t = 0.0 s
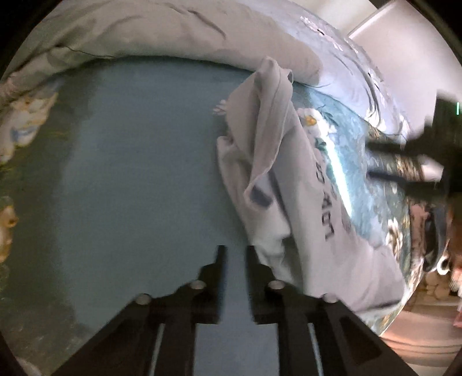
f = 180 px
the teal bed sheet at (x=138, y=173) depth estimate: 15.7 cm
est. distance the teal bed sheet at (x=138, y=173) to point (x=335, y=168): 27.7 cm
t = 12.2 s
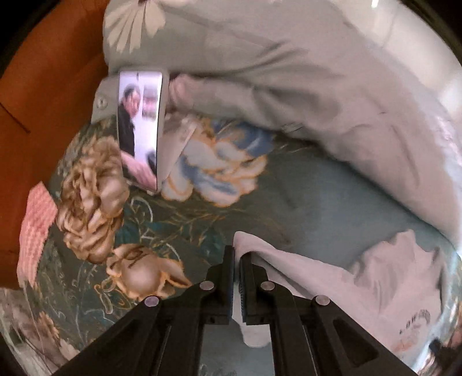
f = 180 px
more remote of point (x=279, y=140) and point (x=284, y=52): point (x=279, y=140)
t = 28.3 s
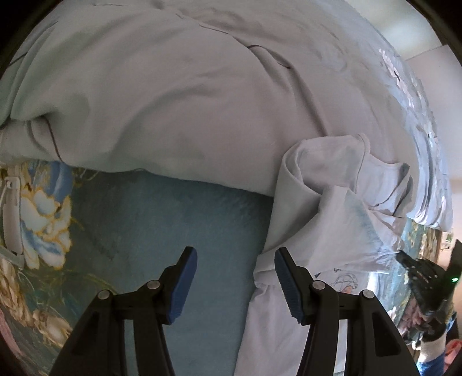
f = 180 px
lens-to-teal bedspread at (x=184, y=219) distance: 19.5 cm
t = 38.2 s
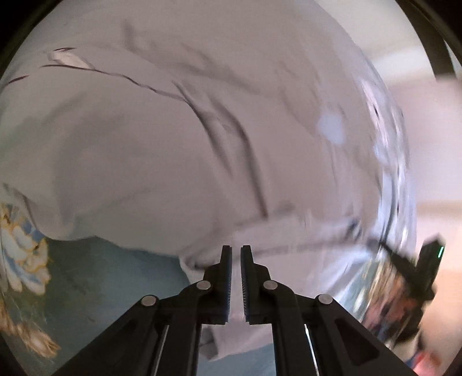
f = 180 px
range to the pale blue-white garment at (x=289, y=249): 21.9 cm
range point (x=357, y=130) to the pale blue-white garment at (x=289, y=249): 32.9 cm
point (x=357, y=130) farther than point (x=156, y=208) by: 17.0 cm
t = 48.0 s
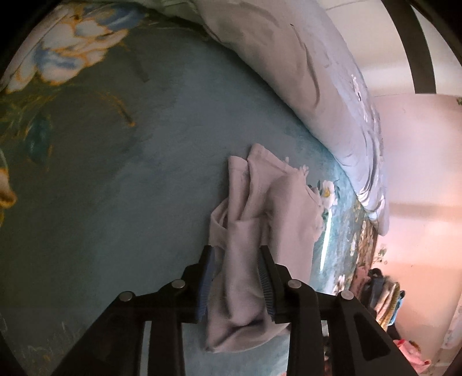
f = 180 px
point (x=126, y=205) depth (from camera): 12.1 cm
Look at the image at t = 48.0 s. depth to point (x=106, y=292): 10.6 cm
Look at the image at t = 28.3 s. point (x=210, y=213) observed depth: 20.2 cm
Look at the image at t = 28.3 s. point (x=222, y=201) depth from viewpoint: 20.5 cm
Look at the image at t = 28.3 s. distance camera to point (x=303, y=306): 6.1 cm
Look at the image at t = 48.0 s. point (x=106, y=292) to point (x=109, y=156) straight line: 11.4 cm
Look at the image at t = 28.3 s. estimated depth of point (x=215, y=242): 20.4 cm
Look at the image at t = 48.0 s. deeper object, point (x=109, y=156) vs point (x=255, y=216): point (x=255, y=216)
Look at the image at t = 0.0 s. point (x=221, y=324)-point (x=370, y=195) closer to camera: point (x=221, y=324)
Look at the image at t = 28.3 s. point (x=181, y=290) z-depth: 7.8 cm
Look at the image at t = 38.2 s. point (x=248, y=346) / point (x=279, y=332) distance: 25.2 cm
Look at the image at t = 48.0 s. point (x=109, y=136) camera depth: 10.8 cm
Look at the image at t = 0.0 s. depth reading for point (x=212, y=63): 20.7 cm
